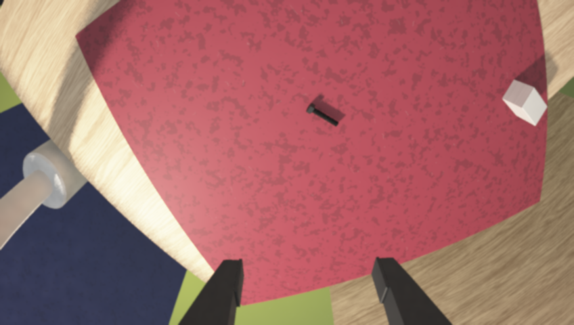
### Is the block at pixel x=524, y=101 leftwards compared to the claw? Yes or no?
No

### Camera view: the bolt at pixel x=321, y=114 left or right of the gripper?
Right, judging by the image.

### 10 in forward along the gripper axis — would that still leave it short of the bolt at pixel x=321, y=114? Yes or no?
No

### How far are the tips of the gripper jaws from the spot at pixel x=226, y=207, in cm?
It's 25.2 cm.

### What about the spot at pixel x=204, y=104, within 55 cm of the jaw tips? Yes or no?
Yes

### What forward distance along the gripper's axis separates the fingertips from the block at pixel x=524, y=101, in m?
0.165 m in the pointing direction.

